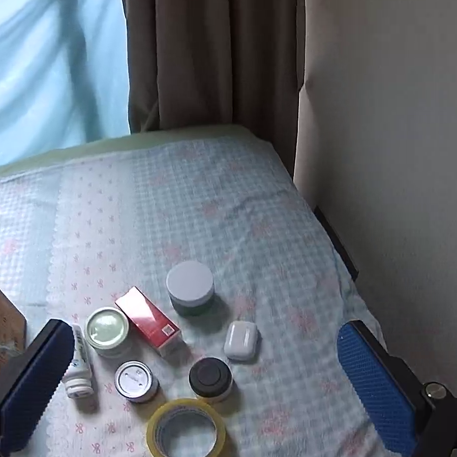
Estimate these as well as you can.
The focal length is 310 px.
Prompt: Consider the red carton seen at <150, 320>. Is the white earbud case seen at <240, 340> to its right or its left in the image?
Response: Right

Prompt: Which side of the image would the pale green jar seen at <107, 331> move toward on its way to the yellow tape roll, the left or the right?
Response: Right

Prompt: To end up at the black-lidded jar seen at <210, 378>, should the pale green jar seen at <107, 331> be nudged left or right?
Response: Right

Prompt: For the black-lidded jar seen at <210, 378> to end up at the silver tin seen at <136, 381>, does it shift right or left?
Response: Left

Prompt: Direction in the image for moving the silver tin seen at <136, 381> to the white lid? Answer up or down.
Response: Up

